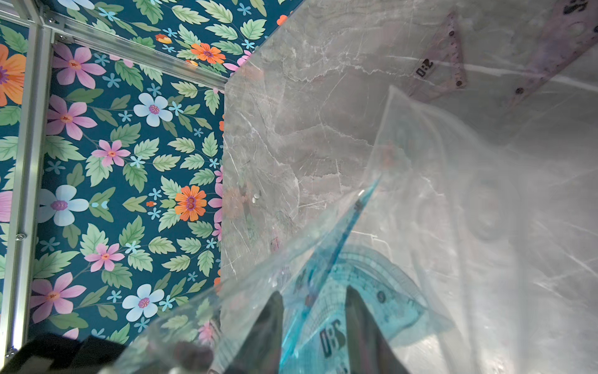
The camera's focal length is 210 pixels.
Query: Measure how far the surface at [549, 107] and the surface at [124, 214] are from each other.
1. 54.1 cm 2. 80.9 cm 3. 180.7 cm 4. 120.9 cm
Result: 2. 80.9 cm
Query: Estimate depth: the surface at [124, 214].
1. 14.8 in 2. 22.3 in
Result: 2. 22.3 in
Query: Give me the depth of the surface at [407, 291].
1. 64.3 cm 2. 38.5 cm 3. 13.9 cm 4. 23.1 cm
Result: 4. 23.1 cm
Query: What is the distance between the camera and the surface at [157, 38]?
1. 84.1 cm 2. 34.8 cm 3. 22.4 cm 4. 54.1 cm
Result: 4. 54.1 cm
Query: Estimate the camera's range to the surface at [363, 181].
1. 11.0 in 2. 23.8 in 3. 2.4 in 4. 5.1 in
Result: 1. 11.0 in
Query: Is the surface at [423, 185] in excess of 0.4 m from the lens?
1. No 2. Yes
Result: 1. No
